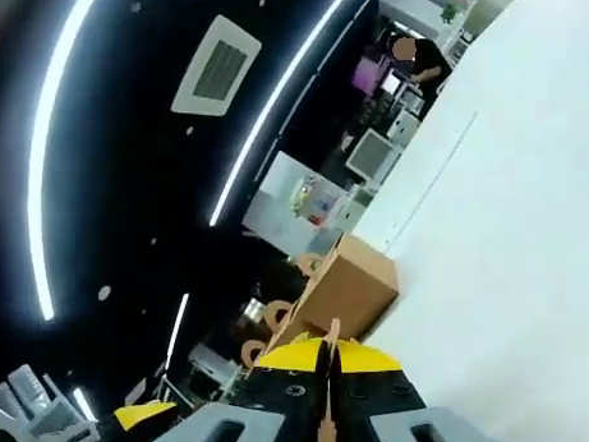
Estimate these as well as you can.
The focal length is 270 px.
Depth ordering question: pixel (454,10) in front of pixel (426,136) relative to the camera?
A: No
B: Yes
A
What's the additional depth of pixel (428,213) compared with pixel (417,344)?
A: 30.3 centimetres
B: 7.2 centimetres
C: 14.8 centimetres
C
Is pixel (404,284) more distant from the camera than 60 centimetres?
A: No
B: Yes
A
